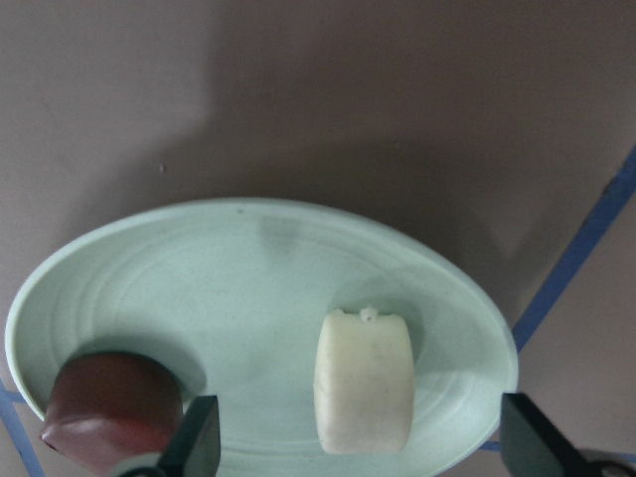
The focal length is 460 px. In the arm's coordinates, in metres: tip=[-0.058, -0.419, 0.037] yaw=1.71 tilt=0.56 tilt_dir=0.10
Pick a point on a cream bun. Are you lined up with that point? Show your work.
Cream bun: pixel (365, 380)
Where the gripper would land: (355, 395)
Offset right in the picture ≈ 0.004 m
Offset up in the picture ≈ 0.004 m
Picture right, in the arm's axes = (cos(yaw), sin(yaw)) = (cos(1.71), sin(1.71)) = (-0.139, 0.990)
Picture up, in the arm's axes = (-sin(yaw), cos(yaw)) = (-0.990, -0.139)
Move = offset right * picture right + offset up * picture up = 0.004 * (-0.139, 0.990) + 0.004 * (-0.990, -0.139) = (-0.005, 0.003) m
New position = tip + move = (-0.058, -0.419) + (-0.005, 0.003) = (-0.063, -0.416) m
Distance to move = sqrt((-0.005)^2 + 0.003^2) = 0.006 m
Lined up (within 0.02 m)? 0.006 < 0.02, so yes
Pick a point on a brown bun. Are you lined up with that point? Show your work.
Brown bun: pixel (112, 407)
Where the gripper would land: (355, 395)
Offset right in the picture ≈ -0.093 m
Offset up in the picture ≈ -0.015 m
Picture right, in the arm's axes = (cos(yaw), sin(yaw)) = (cos(1.71), sin(1.71)) = (-0.139, 0.990)
Picture up, in the arm's axes = (-sin(yaw), cos(yaw)) = (-0.990, -0.139)
Move = offset right * picture right + offset up * picture up = -0.093 * (-0.139, 0.990) + (-0.015) * (-0.990, -0.139) = (0.028, -0.090) m
New position = tip + move = (-0.058, -0.419) + (0.028, -0.090) = (-0.030, -0.509) m
Distance to move = sqrt(0.028^2 + (-0.090)^2) = 0.094 m
Lined up (within 0.02 m)? 0.094 >= 0.02, so no
